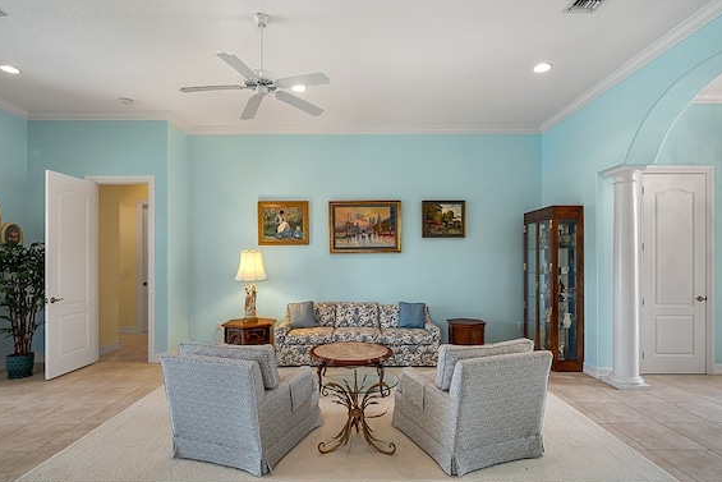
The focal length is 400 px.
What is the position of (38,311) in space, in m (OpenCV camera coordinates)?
(-4.34, 0.95, 5.40)

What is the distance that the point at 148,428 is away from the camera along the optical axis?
3.40 m

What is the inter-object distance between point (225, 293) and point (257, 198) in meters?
1.50

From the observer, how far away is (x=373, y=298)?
20.0ft

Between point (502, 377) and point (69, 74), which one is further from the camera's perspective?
point (69, 74)

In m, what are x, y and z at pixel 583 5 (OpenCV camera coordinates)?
(1.71, -1.81, 3.15)

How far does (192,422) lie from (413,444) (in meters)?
1.64

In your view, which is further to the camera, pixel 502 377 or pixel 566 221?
pixel 566 221

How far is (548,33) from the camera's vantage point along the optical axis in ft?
11.7

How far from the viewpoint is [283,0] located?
3053 mm

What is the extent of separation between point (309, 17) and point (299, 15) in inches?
3.2

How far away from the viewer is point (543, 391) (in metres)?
2.84

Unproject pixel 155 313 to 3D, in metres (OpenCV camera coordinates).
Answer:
(-2.80, 0.99, 5.46)

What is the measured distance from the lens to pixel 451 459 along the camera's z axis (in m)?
2.63

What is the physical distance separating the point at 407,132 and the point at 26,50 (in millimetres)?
4490

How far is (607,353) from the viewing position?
4.74m

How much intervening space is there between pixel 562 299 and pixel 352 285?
9.45 feet

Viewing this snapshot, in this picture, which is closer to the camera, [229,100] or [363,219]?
[229,100]

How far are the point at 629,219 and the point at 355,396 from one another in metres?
3.64

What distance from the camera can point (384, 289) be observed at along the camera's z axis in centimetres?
609

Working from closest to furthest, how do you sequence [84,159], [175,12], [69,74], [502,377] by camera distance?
[502,377] < [175,12] < [69,74] < [84,159]

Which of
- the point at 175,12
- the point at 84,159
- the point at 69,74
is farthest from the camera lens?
the point at 84,159

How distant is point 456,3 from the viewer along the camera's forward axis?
10.2 feet
